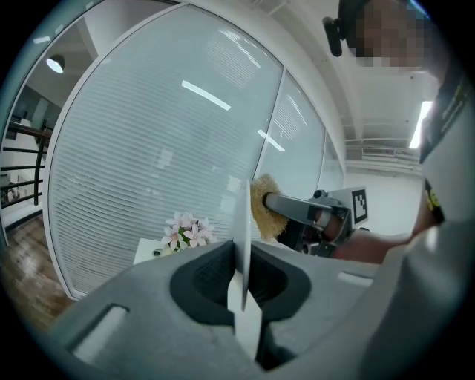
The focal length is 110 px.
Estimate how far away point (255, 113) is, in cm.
63.1
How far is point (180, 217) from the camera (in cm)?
32.6
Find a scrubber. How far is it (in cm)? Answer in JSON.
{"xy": [263, 208], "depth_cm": 16.5}
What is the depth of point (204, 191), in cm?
54.6
